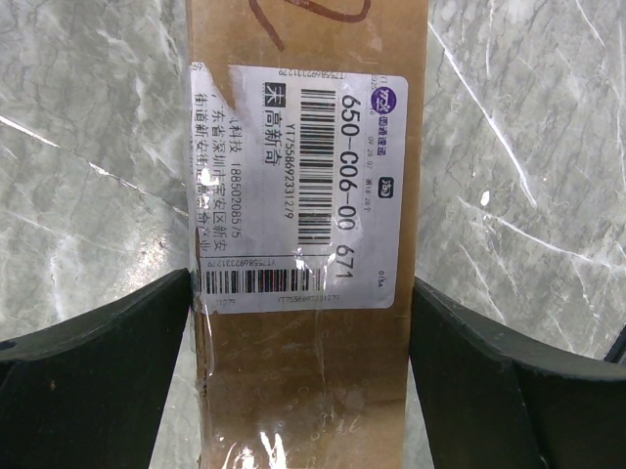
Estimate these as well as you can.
[request] in the photo, does the cardboard @ 303,388 have to go down or up to get to the white label?
[reply] up
[request] With the gripper camera view in mind, would the white label be wider than 4cm?
[reply] yes
